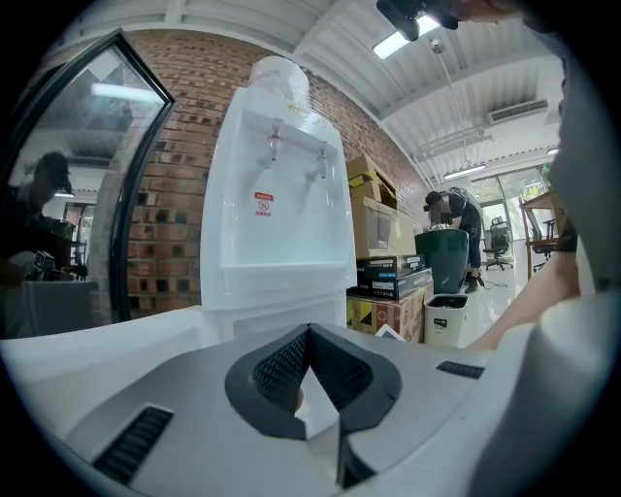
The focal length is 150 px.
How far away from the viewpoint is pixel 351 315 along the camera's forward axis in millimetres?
523

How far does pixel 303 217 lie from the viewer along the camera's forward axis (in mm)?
292

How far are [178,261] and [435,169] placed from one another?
16.087ft

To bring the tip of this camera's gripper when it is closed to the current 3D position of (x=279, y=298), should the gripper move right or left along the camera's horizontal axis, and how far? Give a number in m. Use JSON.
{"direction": "left", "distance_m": 0.053}

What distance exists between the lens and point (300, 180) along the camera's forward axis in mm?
298

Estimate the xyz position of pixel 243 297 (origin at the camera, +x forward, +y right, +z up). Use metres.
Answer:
(0.181, -0.091, -0.069)

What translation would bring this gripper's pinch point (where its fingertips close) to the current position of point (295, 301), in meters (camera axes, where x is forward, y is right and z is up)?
(0.156, -0.036, -0.052)

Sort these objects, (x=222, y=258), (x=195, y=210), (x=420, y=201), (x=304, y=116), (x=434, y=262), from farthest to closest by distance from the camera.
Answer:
(x=420, y=201), (x=434, y=262), (x=195, y=210), (x=304, y=116), (x=222, y=258)

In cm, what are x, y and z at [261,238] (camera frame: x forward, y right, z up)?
(23.9, -8.2, 1.3)

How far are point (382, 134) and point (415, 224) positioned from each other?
1.451 m

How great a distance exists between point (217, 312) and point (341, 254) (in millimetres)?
253

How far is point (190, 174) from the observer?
44.3 cm

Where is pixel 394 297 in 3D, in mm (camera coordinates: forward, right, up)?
(461, 296, -183)

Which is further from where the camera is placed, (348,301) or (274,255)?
(348,301)

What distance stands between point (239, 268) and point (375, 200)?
56.0cm

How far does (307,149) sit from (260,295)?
1.086 ft

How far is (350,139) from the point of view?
3.717 feet

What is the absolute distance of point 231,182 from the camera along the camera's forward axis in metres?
0.207

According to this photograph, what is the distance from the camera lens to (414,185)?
7.563 feet

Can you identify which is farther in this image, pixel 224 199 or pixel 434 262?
pixel 434 262

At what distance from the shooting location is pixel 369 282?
54.7cm

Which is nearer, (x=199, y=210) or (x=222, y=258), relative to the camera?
(x=222, y=258)

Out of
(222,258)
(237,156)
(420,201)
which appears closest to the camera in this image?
(222,258)

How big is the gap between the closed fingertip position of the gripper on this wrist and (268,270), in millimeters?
111

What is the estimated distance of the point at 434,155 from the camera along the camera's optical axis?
2.288 m

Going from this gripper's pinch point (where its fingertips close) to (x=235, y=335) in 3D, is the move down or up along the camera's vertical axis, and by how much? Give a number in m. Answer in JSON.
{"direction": "down", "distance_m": 0.095}

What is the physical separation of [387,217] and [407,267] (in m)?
0.225
